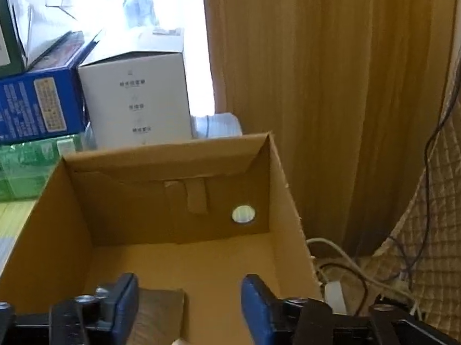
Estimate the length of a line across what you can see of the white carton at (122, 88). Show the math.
True span ≈ 12.8 cm
Endpoints: (84, 93), (185, 82)
Span in the image = √((185 − 84)² + (93 − 82)²) = 102 px
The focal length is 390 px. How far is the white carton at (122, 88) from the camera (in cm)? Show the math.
Depth = focal length × true span / span in the image = 390 × 12.8 / 102 = 48.9 cm
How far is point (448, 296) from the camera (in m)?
0.59
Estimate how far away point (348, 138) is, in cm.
73.7
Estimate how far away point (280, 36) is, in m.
0.61
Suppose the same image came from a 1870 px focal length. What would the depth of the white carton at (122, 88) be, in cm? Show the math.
Depth = focal length × true span / span in the image = 1870 × 12.8 / 102 = 234.7 cm
